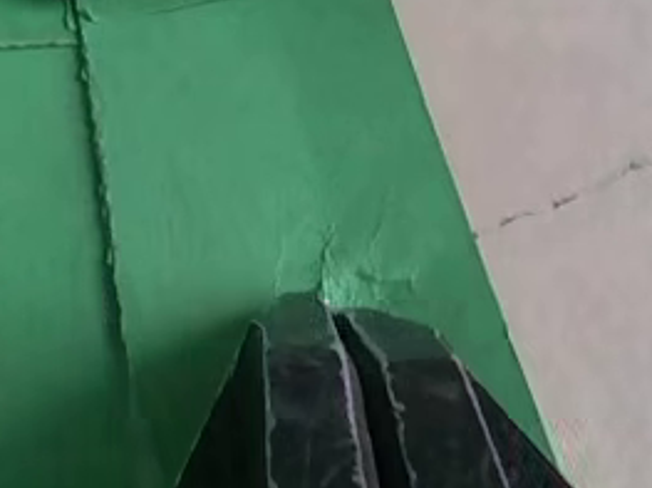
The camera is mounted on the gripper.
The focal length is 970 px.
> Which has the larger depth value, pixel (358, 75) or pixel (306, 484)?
pixel (358, 75)
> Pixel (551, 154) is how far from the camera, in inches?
about 5 inches
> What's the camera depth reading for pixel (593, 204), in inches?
about 5 inches
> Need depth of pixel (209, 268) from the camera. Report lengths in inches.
about 4 inches
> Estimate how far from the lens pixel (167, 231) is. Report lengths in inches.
about 4 inches
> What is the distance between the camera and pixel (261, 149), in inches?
about 5 inches
